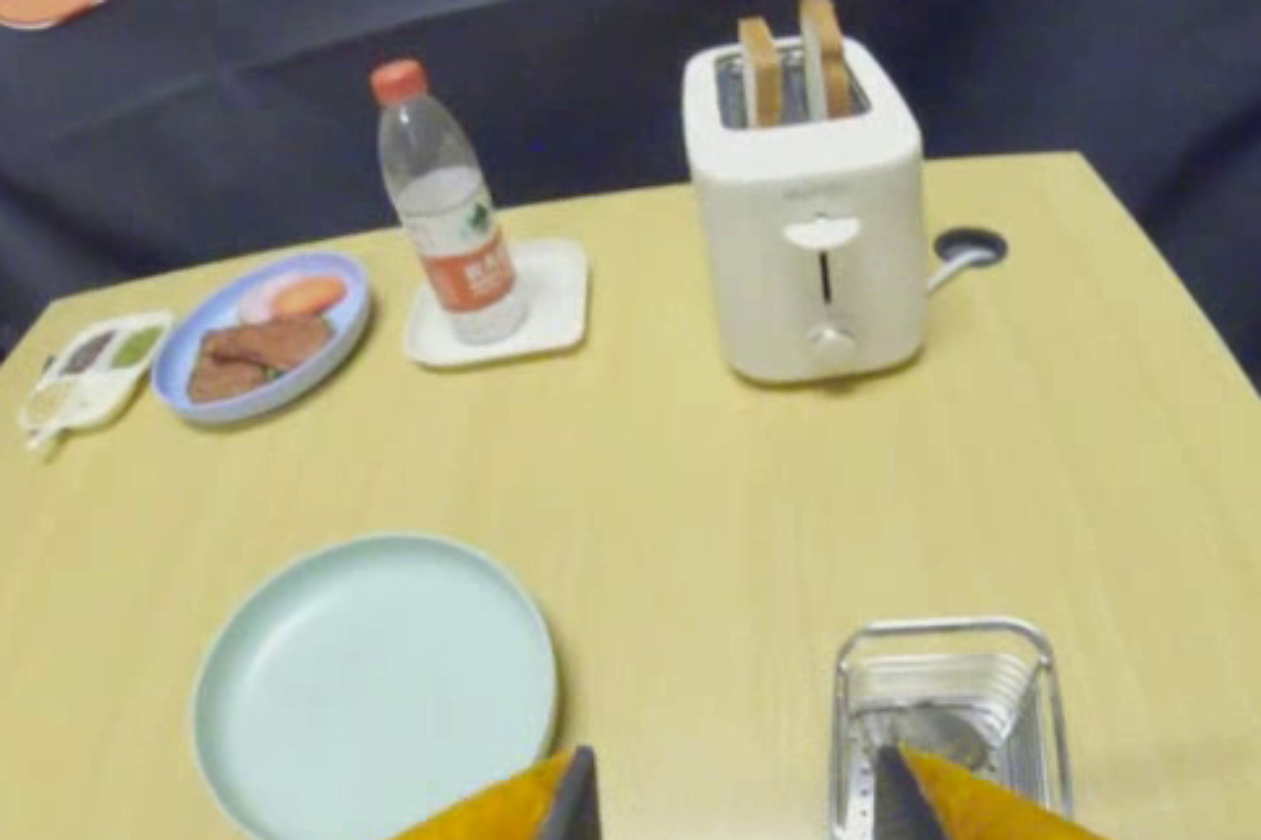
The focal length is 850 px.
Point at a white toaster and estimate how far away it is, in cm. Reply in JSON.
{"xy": [807, 189], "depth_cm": 41.7}
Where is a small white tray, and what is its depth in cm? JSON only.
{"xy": [550, 268], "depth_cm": 64.4}
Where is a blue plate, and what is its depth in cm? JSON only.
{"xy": [236, 299], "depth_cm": 64.2}
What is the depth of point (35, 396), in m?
0.59
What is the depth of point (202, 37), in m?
0.67
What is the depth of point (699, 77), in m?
0.53
